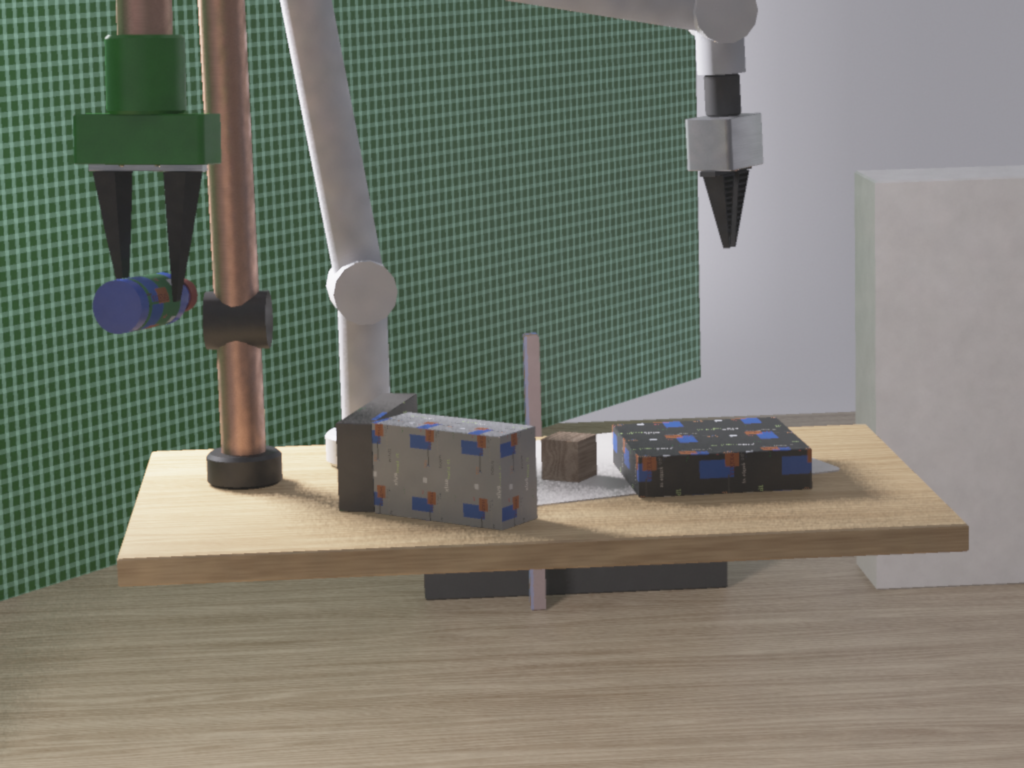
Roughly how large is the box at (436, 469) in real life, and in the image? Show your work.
Actual size ≈ 17.3 cm
Edges: (373, 462), (536, 480)
Apparent size = √((536 - 373)² + (480 - 462)²) = 164 px
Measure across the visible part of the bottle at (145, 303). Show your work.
Actual size ≈ 4.4 cm
Edges: (141, 276), (149, 327)
Apparent size = √((149 - 141)² + (327 - 276)²) = 52 px
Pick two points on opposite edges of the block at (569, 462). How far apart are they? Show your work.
Actual size ≈ 5.3 cm
Edges: (569, 432), (569, 481)
Apparent size = 481 - 432 = 49 px
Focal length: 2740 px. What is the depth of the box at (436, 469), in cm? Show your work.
Depth = focal length × actual size / apparent size = 2740 × 17.3 / 164 = 289.0 cm
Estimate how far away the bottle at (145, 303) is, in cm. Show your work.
Depth = focal length × actual size / apparent size = 2740 × 4.4 / 52 = 231.8 cm
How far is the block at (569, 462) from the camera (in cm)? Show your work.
Depth = focal length × actual size / apparent size = 2740 × 5.3 / 49 = 296.4 cm
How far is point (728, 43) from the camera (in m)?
3.031
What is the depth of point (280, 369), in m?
6.552
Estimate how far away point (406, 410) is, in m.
2.928
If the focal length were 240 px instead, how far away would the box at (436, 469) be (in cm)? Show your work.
Depth = focal length × actual size / apparent size = 240 × 17.3 / 164 = 25.3 cm
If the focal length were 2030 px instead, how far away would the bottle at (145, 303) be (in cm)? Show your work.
Depth = focal length × actual size / apparent size = 2030 × 4.4 / 52 = 171.8 cm
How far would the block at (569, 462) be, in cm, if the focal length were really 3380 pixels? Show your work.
Depth = focal length × actual size / apparent size = 3380 × 5.3 / 49 = 365.6 cm
